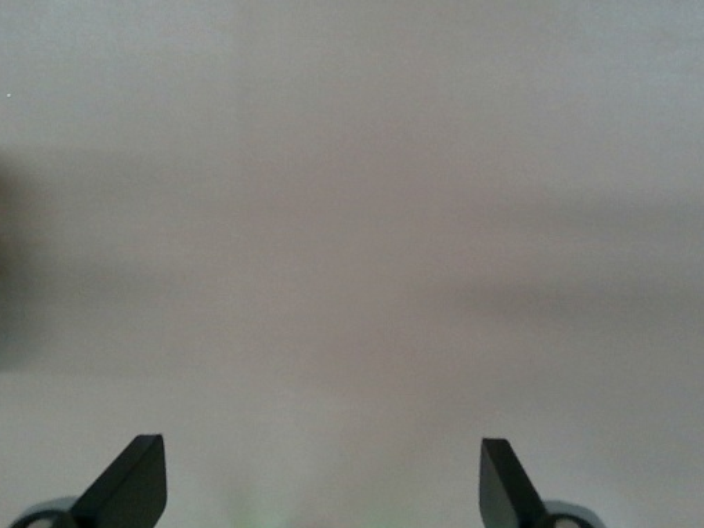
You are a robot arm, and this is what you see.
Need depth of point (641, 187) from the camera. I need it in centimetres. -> 52.6 centimetres
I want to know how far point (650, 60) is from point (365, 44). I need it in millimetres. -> 267 millimetres
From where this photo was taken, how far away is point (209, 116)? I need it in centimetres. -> 51.8 centimetres
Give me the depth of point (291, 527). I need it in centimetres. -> 68.4 centimetres
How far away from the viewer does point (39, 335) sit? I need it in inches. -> 23.8 inches
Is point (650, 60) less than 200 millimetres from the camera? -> no
